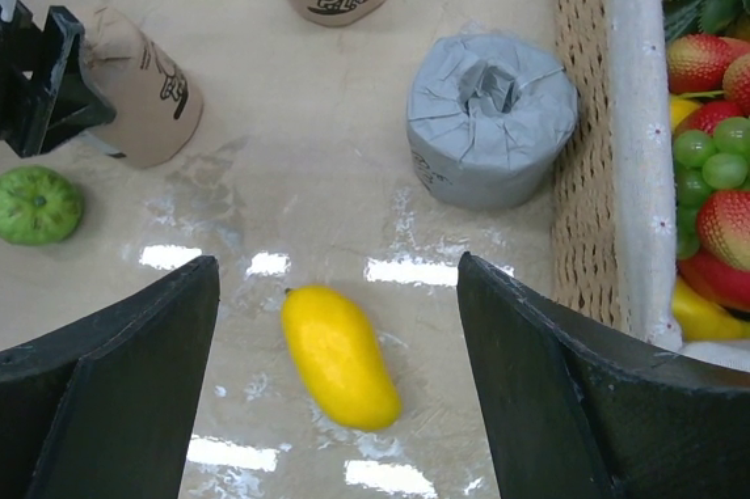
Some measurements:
Q1. Is the yellow mango at <328, 333> too wide relative to a 2.9 centimeters gripper opening? Return a boolean.
A1. True

Q2. I need the yellow mango at <328, 333> at the fruit box at <614, 236>. Do I move it left or right in the picture?
A2. right

Q3. With respect to the picture, does the yellow mango at <328, 333> head down or up to reach the fruit box at <614, 236>?
A3. up

